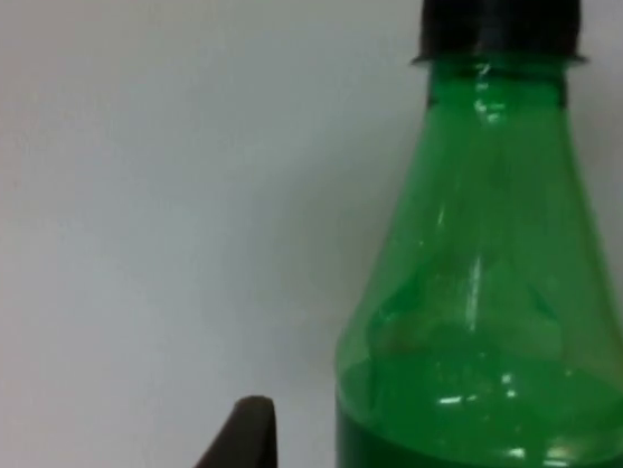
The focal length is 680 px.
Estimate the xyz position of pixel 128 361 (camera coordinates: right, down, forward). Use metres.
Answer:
(-0.047, 0.033, 0.175)

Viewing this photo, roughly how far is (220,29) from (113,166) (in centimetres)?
4.2

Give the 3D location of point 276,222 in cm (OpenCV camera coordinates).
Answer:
(-0.9, -0.3, 17.1)

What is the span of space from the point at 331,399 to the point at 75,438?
68 mm

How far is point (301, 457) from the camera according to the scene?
0.179m

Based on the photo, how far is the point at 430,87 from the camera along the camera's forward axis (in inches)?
6.57

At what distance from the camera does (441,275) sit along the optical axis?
0.542 ft

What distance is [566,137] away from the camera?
16.9 centimetres

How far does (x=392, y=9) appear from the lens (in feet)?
0.540

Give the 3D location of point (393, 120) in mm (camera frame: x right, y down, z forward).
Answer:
(20, -28, 168)

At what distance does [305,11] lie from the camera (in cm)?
16.4

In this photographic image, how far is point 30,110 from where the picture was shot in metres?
0.166

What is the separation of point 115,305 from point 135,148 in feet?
0.131

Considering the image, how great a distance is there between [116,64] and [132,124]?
14 mm

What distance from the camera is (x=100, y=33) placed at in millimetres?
164

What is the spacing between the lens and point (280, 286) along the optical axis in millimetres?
173

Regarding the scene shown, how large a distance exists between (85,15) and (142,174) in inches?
1.53

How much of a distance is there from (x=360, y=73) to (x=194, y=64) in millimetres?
40
